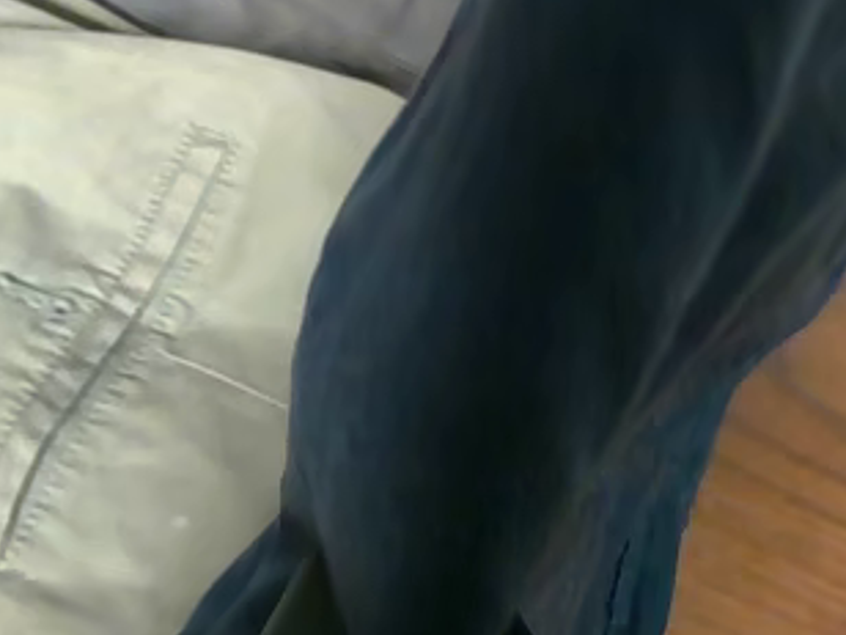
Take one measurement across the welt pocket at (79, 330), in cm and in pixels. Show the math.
Physical span ≈ 4.5 cm
Endpoints: (1, 273), (127, 366)
Span in the image = √((127 - 1)² + (366 - 273)²) = 157 px
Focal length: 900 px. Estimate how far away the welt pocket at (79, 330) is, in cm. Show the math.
Distance = focal length × physical span / span in the image = 900 × 4.5 / 157 = 25.8 cm
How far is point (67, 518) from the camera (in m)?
0.235
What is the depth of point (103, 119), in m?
0.254
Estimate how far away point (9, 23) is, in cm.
26.9
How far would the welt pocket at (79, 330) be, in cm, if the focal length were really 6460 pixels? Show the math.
Distance = focal length × physical span / span in the image = 6460 × 4.5 / 157 = 185.2 cm
